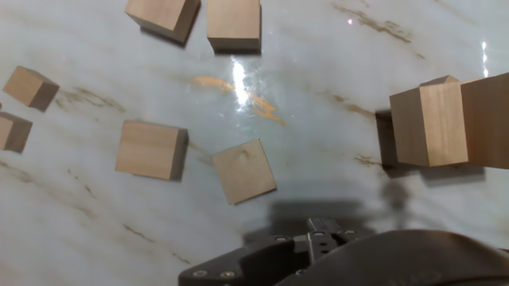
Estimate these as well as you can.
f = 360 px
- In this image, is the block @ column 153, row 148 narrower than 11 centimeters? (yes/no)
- Yes.
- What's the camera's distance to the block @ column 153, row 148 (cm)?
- It's about 33 centimeters away.
